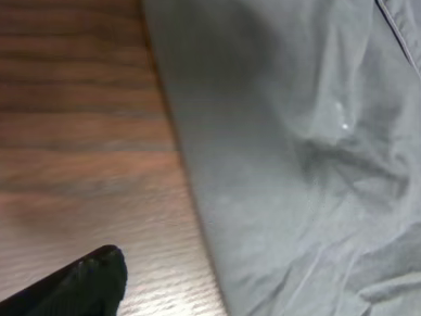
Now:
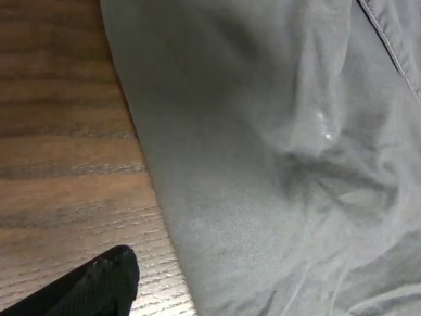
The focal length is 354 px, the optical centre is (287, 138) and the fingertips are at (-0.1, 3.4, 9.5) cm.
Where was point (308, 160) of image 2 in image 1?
[326, 147]
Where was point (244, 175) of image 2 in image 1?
[267, 157]
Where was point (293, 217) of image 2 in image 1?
[311, 199]
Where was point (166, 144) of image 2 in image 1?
[196, 127]
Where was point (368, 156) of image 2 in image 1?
[381, 147]
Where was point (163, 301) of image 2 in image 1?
[187, 272]
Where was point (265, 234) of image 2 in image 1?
[284, 213]
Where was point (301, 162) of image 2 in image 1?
[319, 149]
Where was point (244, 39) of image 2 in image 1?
[272, 32]
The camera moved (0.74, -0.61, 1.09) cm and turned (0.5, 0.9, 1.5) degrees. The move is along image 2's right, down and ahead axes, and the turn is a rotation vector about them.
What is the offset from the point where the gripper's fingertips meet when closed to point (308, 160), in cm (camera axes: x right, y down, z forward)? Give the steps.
Same point in image 1: (326, 147)
Lens distortion: small, but the point shifts too little to triangulate reliably
Depth ≈ 19.1 cm
Right of the camera = (x − centre x) × depth ÷ focal length = (308 − 287) × 19.1 ÷ 354 = 1.1 cm
Down from the camera = (y − centre y) × depth ÷ focal length = (160 − 138) × 19.1 ÷ 354 = 1.2 cm
From the fingertips = (right, down, depth) − fingertips = (1.1, 1.2, 19.1) − (-0.1, 3.4, 9.5) = (1.2, -2.2, 9.6) cm
Between the fingers? no
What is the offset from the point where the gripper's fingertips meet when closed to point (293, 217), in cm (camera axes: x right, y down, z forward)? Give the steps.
Same point in image 1: (311, 199)
Lens distortion: small, but the point shifts too little to triangulate reliably
Depth ≈ 18.8 cm
Right of the camera = (x − centre x) × depth ÷ focal length = (293 − 287) × 18.8 ÷ 354 = 0.3 cm
Down from the camera = (y − centre y) × depth ÷ focal length = (217 − 138) × 18.8 ÷ 354 = 4.2 cm
From the fingertips = (right, down, depth) − fingertips = (0.3, 4.2, 18.8) − (-0.1, 3.4, 9.5) = (0.4, 0.8, 9.3) cm
Between the fingers? no
